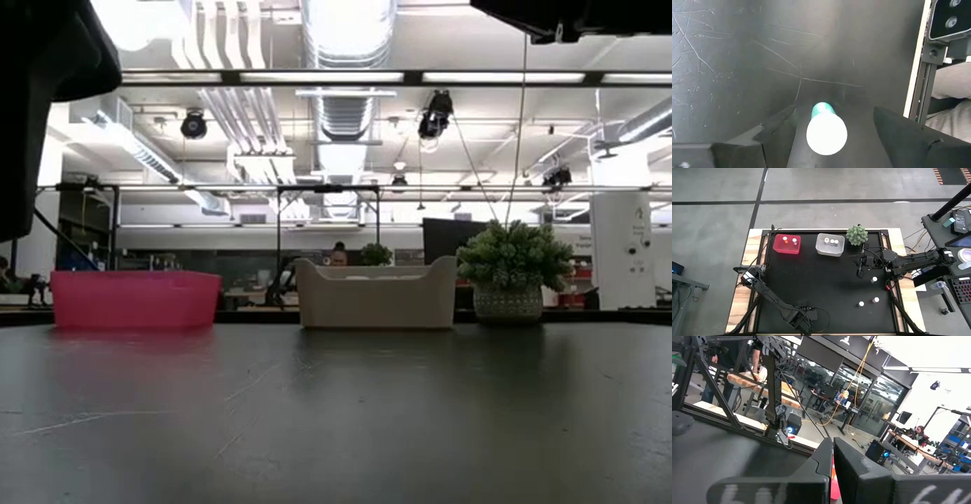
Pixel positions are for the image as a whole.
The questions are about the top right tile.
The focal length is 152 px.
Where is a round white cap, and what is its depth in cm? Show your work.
Location: (826, 134)
Endpoints: (826, 113), (826, 155)
Size in pixels = 155 - 113 = 42 px
Actual size ≈ 2.7 cm
Distance from the camera = focal length · actual size / size in pixels = 152 · 2.7 / 42 = 9.8 cm
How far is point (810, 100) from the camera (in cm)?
15.8
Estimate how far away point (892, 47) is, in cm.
16.1
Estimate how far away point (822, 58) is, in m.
0.156
